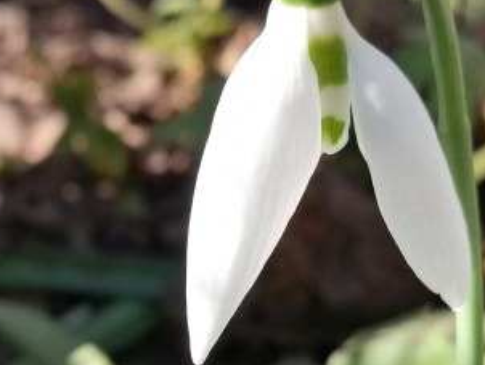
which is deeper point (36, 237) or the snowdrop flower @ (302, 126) point (36, 237)
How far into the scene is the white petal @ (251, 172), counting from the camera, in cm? 13 centimeters
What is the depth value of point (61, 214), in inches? 10 inches
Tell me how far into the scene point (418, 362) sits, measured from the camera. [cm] 19 centimeters
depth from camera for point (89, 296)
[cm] 24 centimeters
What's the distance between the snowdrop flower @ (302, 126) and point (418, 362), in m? 0.06 meters
